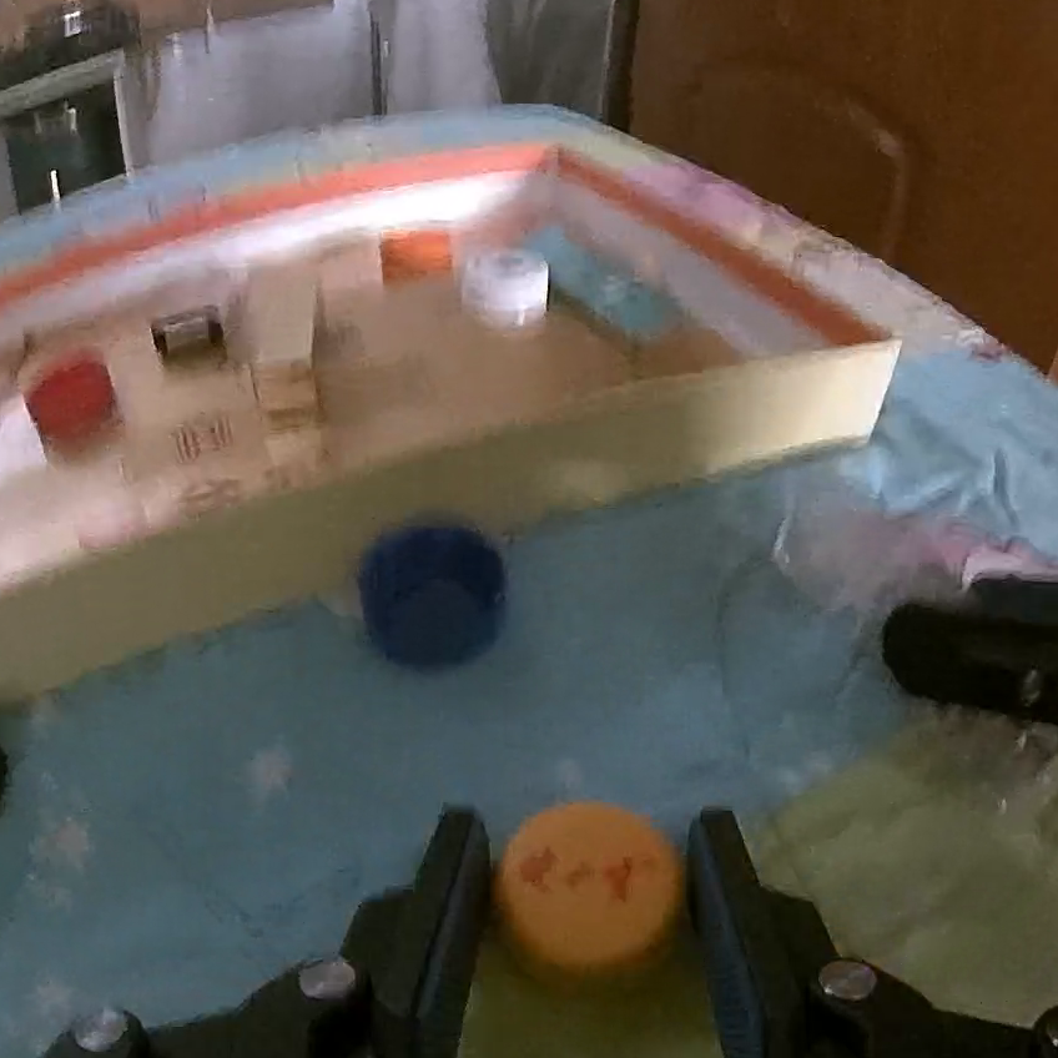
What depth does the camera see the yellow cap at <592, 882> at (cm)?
10.8
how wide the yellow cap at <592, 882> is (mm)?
27
